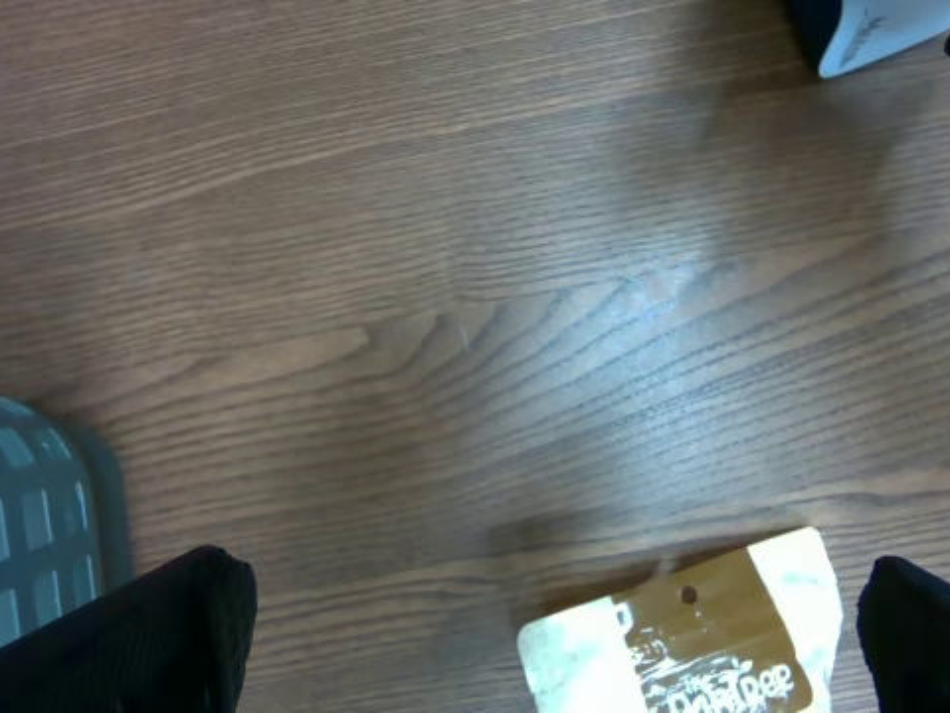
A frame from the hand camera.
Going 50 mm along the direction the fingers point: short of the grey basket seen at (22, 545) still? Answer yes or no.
yes
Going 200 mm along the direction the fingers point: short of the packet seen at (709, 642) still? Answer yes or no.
no
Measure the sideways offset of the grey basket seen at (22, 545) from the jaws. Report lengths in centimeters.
left 19.2 cm
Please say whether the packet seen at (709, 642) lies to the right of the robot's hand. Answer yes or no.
yes
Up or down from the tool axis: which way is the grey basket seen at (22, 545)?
down
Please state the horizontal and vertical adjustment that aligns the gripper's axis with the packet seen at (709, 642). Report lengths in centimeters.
right 6.8 cm; down 15.5 cm
